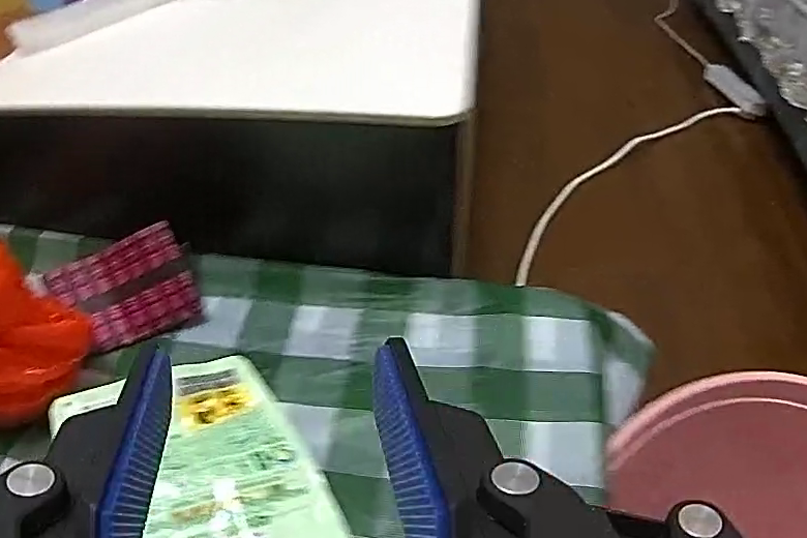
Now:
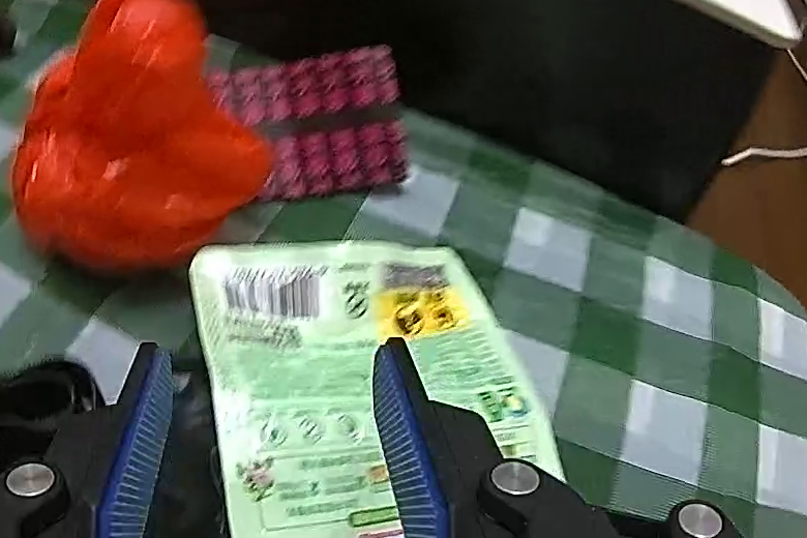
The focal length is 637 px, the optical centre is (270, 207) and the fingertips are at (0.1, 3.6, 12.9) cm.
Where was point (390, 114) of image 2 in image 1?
[177, 268]
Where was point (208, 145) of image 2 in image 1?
[39, 331]
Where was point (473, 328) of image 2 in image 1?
[255, 408]
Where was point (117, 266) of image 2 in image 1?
[9, 420]
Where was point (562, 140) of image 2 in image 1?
[335, 241]
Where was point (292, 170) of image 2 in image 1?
[122, 324]
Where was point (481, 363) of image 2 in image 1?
[258, 432]
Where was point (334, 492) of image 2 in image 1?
[151, 532]
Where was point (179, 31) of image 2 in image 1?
out of view
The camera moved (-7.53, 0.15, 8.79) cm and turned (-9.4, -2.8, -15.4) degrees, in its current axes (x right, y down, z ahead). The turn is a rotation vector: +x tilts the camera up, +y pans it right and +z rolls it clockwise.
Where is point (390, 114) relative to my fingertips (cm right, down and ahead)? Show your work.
In image 1: (177, 268)
Lens distortion: small
Without the rotation = (177, 268) rotated by (9.4, 2.8, 15.4) degrees = (209, 142)
Disparity in x = 209 − 390 = -181 px
Pixels from centre = 209 − 270 = -61 px
Depth = (focal length × move right − pixels from centre × move ahead) ÷ disparity = (637 × (-7.53) − (-61) × 8.79) ÷ (-181) = (-4796.61 − (-536.19)) ÷ (-181) = -4260.42 ÷ (-181) = 23.5 cm
Right of the camera = (x − centre x) × depth ÷ focal length = (390 − 270) × 23.5 ÷ 637 = 4.4 cm
Down from the camera = (y − centre y) × depth ÷ focal length = (114 − 207) × 23.5 ÷ 637 = -3.4 cm
Offset = (right, down, depth) − fingertips = (4.4, -3.4, 23.5) − (0.1, 3.6, 12.9) = (4.3, -7.0, 10.6) cm
Would closing now pinch that exact spot? no
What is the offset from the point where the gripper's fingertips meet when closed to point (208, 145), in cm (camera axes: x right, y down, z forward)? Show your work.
In image 1: (39, 331)
Lens distortion: too large to triangulate
Estimated depth ≈ 18.1 cm
Right of the camera = (x − centre x) × depth ÷ focal length = (208 − 270) × 18.1 ÷ 637 = -1.8 cm
Down from the camera = (y − centre y) × depth ÷ focal length = (145 − 207) × 18.1 ÷ 637 = -1.8 cm
Offset = (right, down, depth) − fingertips = (-1.8, -1.8, 18.1) − (0.1, 3.6, 12.9) = (-1.9, -5.4, 5.2) cm
Would closing now pinch that exact spot? no
